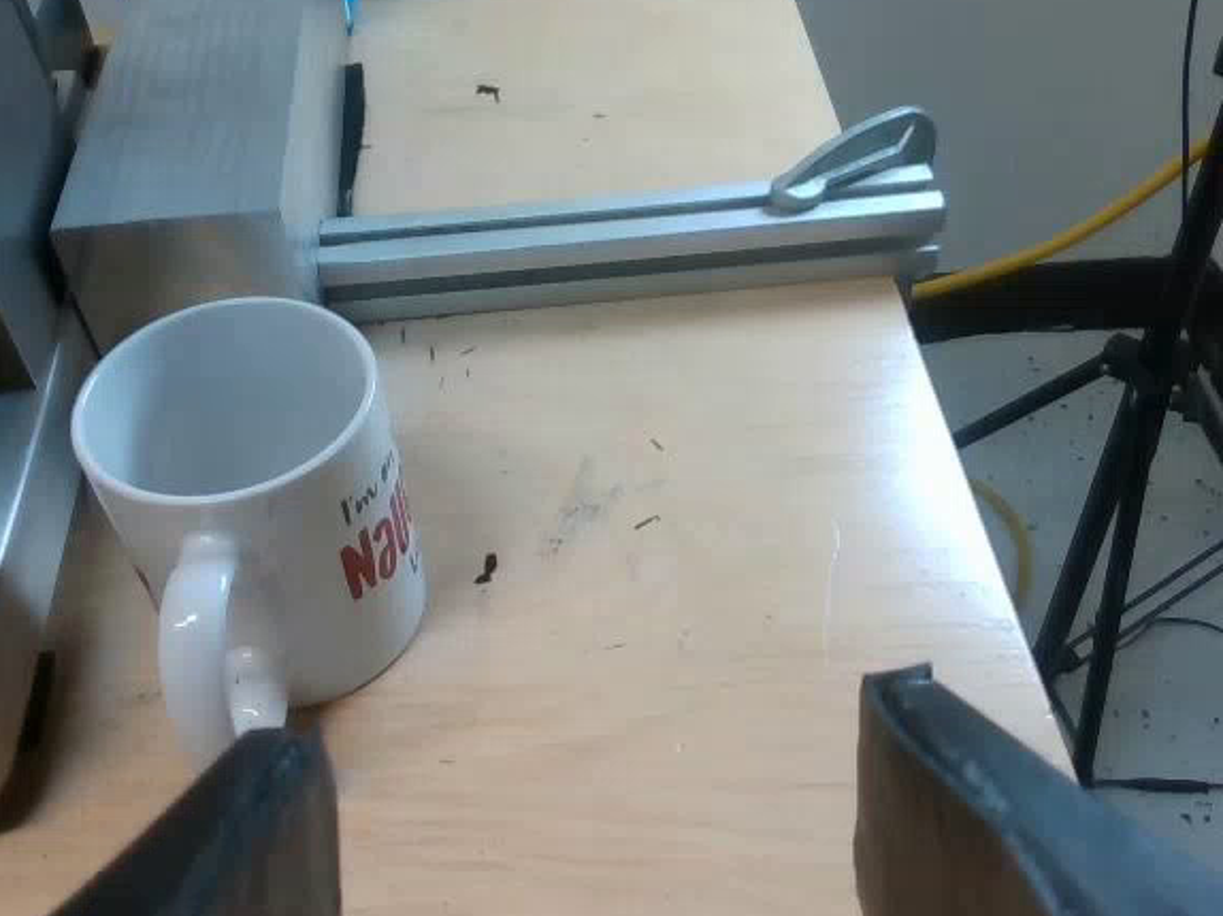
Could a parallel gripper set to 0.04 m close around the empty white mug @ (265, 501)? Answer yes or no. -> No.
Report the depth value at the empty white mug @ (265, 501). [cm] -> 32.8 cm.
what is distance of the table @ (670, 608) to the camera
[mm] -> 413 mm.
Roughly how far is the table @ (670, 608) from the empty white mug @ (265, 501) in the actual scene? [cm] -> 14.2 cm.
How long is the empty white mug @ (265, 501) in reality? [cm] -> 12.1 cm.
